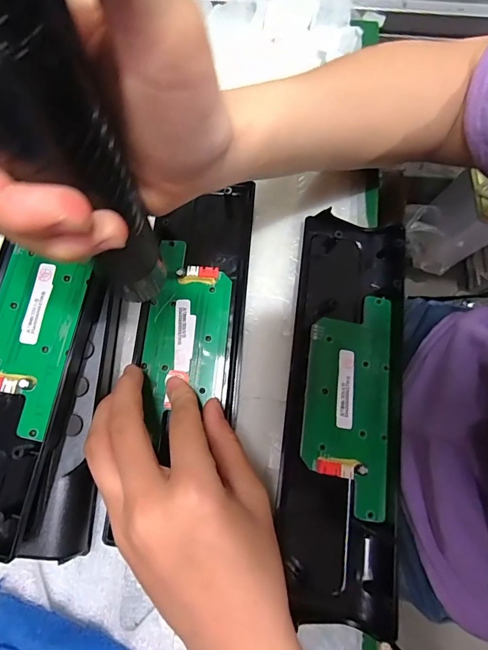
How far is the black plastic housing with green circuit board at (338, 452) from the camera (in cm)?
24.0
